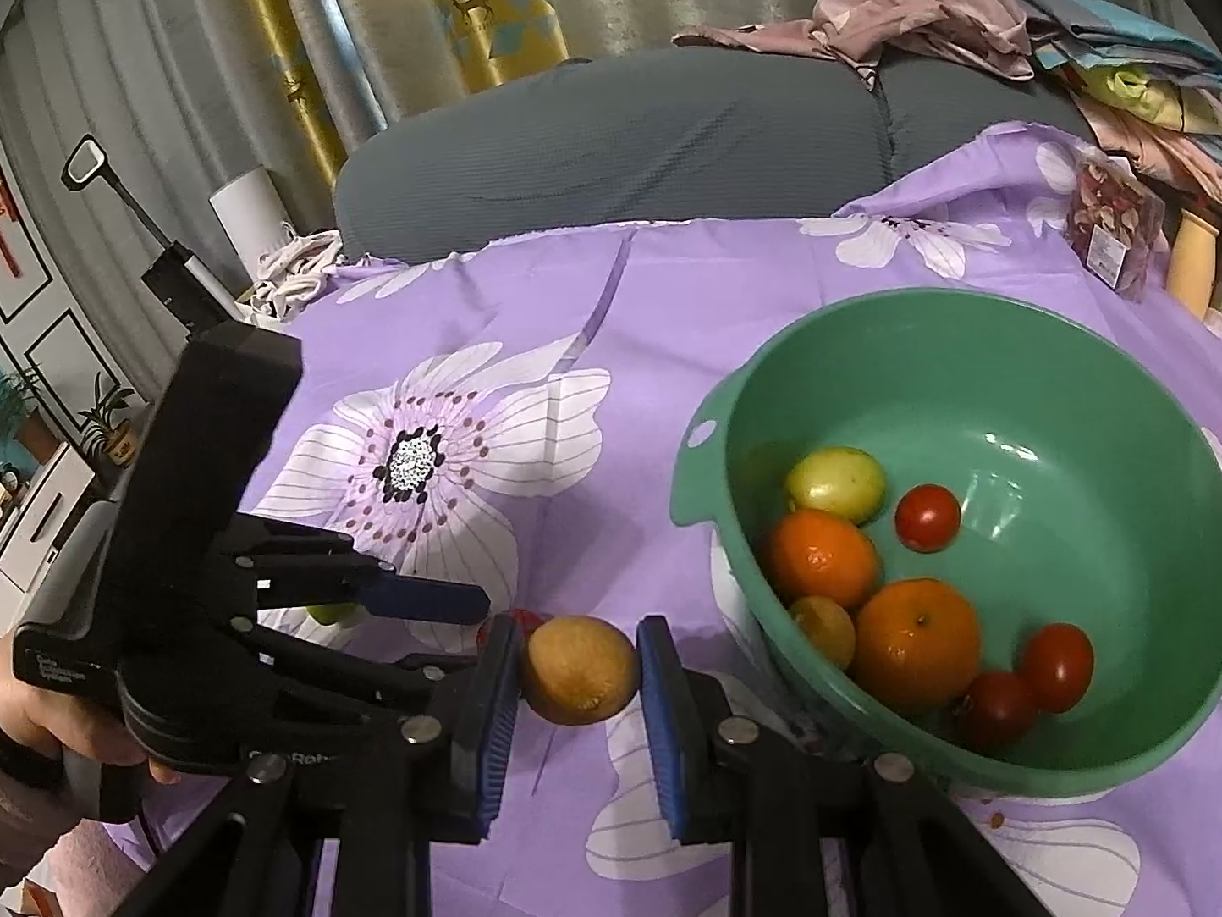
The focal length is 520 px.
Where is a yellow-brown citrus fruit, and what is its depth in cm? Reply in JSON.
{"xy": [579, 668], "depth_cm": 10.1}
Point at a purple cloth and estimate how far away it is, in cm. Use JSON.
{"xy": [547, 304], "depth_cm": 39.6}
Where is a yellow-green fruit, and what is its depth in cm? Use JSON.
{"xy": [835, 483], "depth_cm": 18.4}
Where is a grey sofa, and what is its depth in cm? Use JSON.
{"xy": [624, 143], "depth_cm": 48.1}
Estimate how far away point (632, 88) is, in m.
0.448
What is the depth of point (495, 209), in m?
0.572
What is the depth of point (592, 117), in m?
0.477
